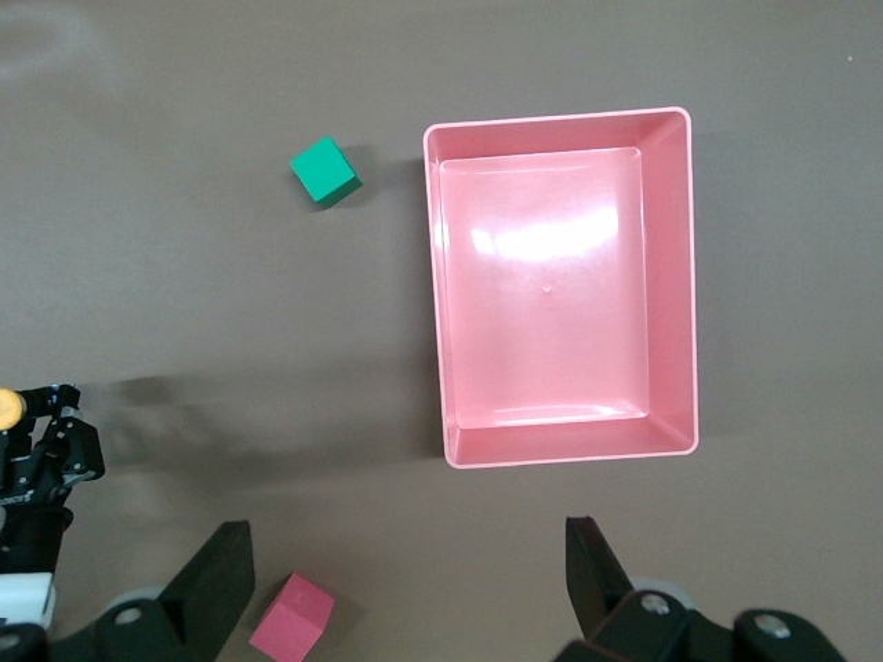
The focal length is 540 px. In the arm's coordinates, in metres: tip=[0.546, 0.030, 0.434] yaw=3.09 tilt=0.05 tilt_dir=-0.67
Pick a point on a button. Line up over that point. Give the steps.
Button: at (7, 408)
Where the gripper would land: (446, 366)
Error right in the image ≈ -0.358 m
Error up in the image ≈ -0.022 m
Image right, in the arm's axes = (cos(yaw), sin(yaw)) = (cos(3.09), sin(3.09)) = (-0.999, 0.052)
Image up, in the arm's axes = (-sin(yaw), cos(yaw)) = (-0.052, -0.999)
Move = error right × image right + error up × image up = -0.358 × (-0.999, 0.052) + (-0.022) × (-0.052, -0.999) = (0.359, 0.003) m
New position = tip + move = (0.546, 0.030) + (0.359, 0.003) = (0.905, 0.033) m
Distance to move = √(0.359² + 0.003²) = 0.359 m
Lined up to begin with (within 0.02 m)? 0.359 ≥ 0.02, so no
